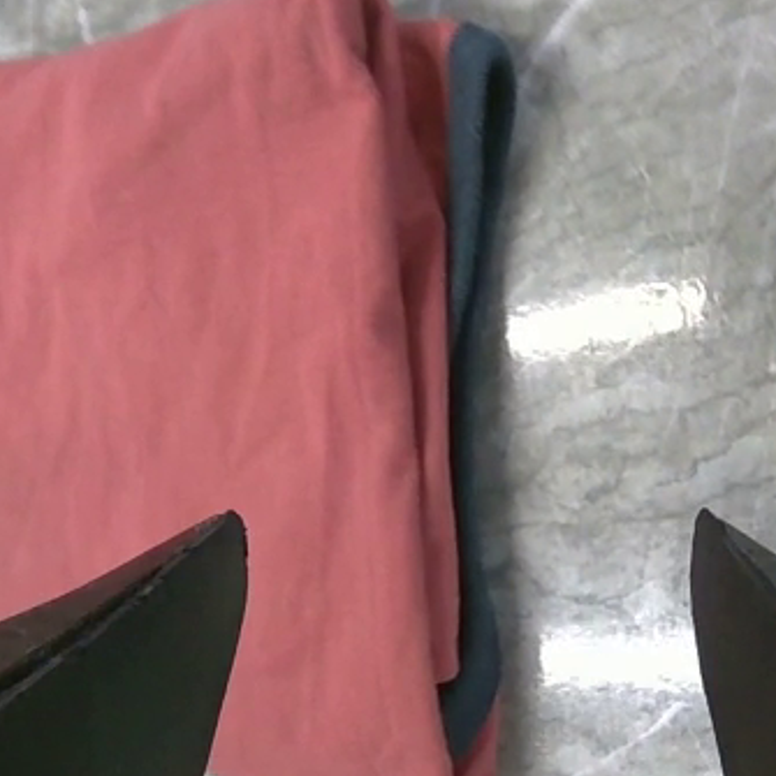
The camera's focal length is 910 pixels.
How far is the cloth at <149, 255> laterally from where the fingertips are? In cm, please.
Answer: 10.1 left
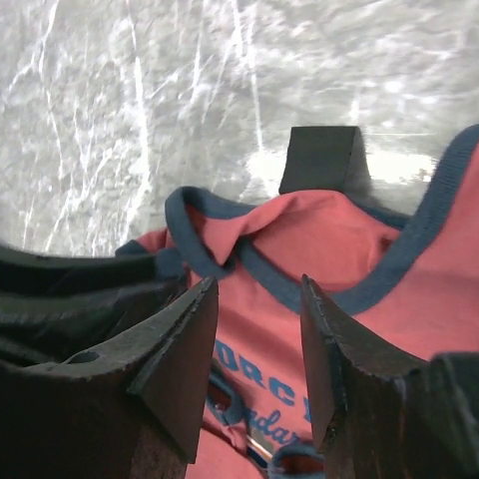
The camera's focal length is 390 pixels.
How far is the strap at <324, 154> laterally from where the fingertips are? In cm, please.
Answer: 3.4 right
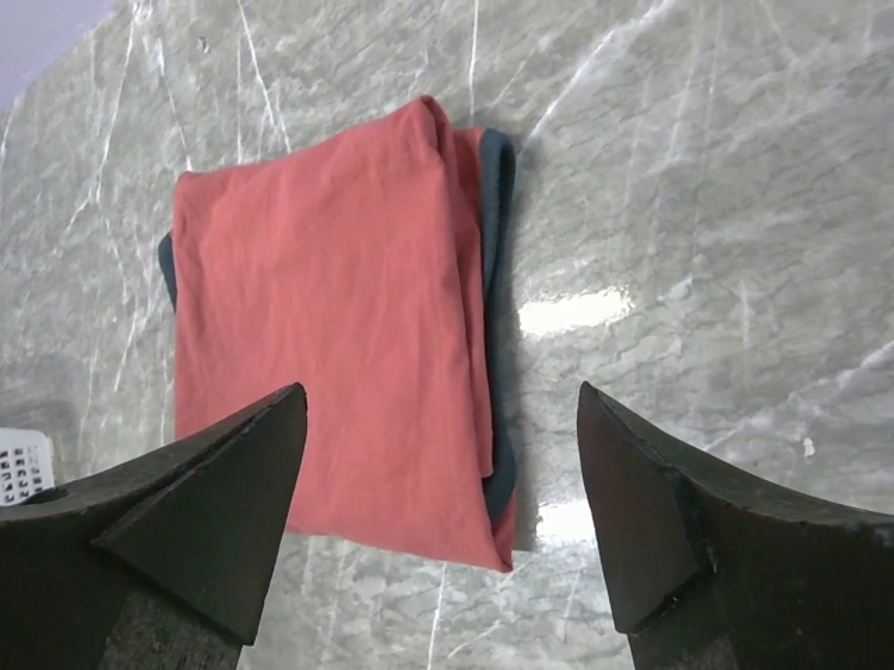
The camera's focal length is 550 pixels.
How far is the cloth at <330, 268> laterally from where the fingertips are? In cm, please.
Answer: 7.0 left
